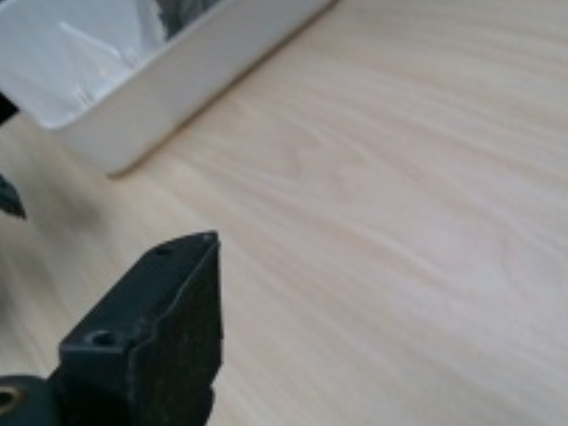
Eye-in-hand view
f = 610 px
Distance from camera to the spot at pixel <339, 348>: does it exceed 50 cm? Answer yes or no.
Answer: no
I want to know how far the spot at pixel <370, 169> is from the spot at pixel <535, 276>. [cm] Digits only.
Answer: 10.5
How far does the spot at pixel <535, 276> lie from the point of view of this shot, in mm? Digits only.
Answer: 211
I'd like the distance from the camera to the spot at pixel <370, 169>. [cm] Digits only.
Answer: 29.4
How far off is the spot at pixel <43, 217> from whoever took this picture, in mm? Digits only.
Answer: 418
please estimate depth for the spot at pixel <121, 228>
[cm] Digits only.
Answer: 36.3
